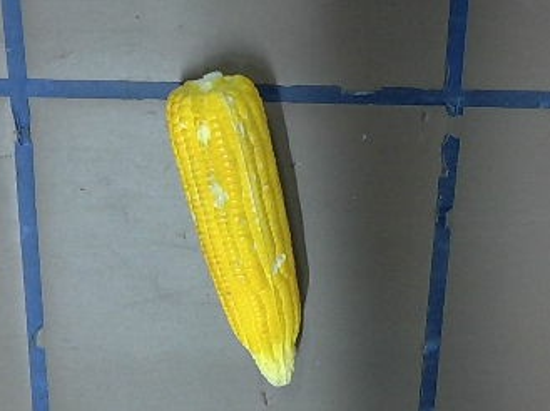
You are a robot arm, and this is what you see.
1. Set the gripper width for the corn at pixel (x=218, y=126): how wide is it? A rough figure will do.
5 centimeters.
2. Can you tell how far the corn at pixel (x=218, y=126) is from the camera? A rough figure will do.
38 centimeters.
